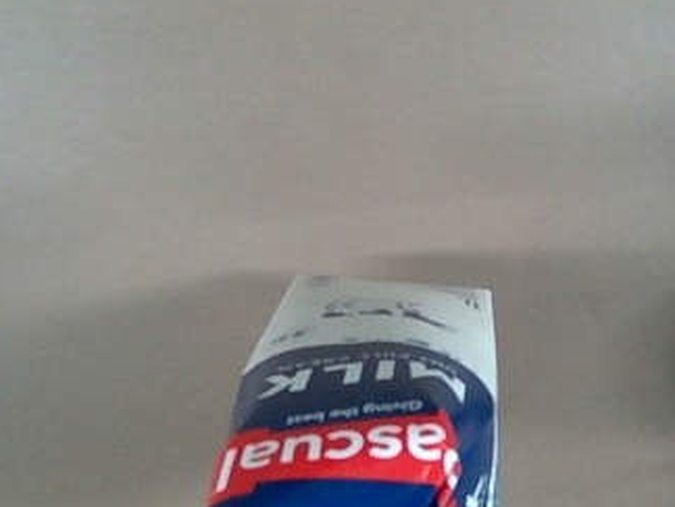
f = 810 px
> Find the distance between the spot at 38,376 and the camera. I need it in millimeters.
It's 386 millimeters away.
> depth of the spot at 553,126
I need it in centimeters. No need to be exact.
The depth is 37 centimeters.
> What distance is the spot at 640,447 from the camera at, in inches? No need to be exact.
Somewhere near 15 inches.
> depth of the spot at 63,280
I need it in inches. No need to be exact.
15 inches or so.
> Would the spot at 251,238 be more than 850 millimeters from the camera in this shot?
no
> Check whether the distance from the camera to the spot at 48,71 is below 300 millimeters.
no
